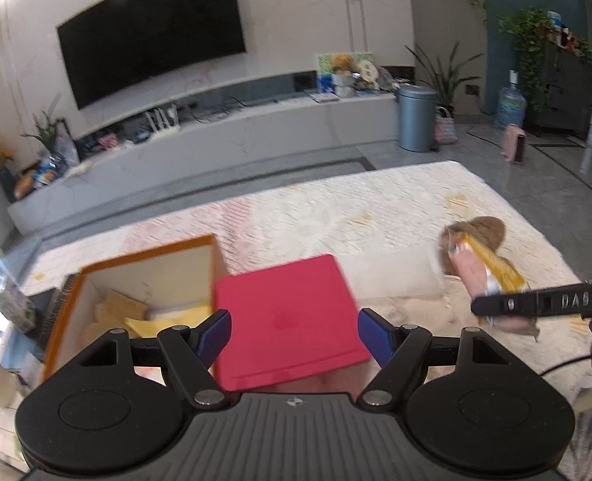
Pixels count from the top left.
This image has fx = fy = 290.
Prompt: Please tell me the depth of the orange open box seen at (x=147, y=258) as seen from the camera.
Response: approx. 1.1 feet

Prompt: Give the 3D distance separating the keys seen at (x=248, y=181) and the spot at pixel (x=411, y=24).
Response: The camera can't see the keys from here.

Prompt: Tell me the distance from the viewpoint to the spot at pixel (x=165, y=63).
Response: approx. 4.4 feet

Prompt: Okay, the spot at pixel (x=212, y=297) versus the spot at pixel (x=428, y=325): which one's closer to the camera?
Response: the spot at pixel (x=212, y=297)

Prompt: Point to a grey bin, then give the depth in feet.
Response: (x=415, y=116), 4.9 feet

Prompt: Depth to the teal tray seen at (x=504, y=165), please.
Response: I don't see a teal tray.

